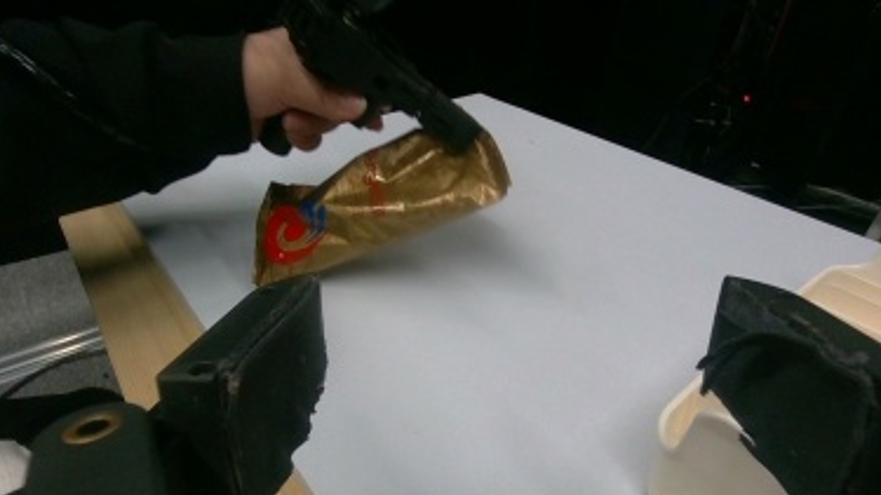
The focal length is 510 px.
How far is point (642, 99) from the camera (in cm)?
172.8
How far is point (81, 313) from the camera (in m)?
1.20
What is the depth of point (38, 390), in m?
1.04
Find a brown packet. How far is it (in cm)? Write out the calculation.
Pixel: (407, 186)
Edges: (257, 242), (499, 152)
Apparent size = sqrt((499 - 257)^2 + (242 - 152)^2) = 258 px
Actual size: about 18.4 cm
Distance from the camera = focal length * actual size / apparent size = 510 * 18.4 / 258 = 36.4 cm
